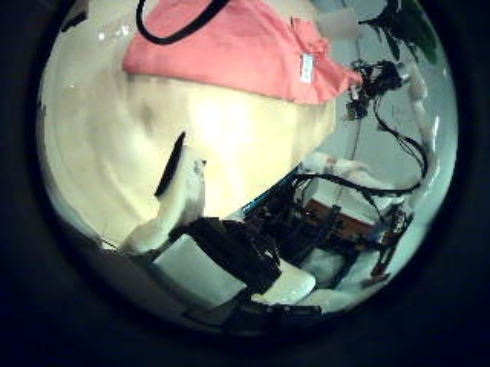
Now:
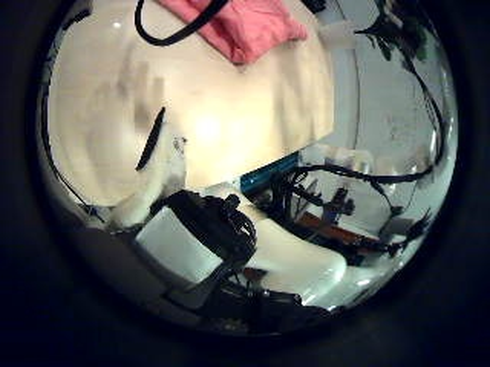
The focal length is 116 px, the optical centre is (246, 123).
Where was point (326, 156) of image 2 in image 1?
[325, 165]
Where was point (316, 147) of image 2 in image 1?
[316, 156]
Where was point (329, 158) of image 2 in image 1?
[328, 167]
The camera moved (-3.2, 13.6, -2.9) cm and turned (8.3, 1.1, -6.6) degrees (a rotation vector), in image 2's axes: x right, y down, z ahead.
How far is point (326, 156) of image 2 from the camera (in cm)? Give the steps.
In image 1: (325, 165)
Lens distortion: too large to triangulate
Estimated depth ≈ 41.0 cm
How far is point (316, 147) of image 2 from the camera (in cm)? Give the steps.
In image 1: (316, 156)
Lens distortion: too large to triangulate
Estimated depth ≈ 46.5 cm
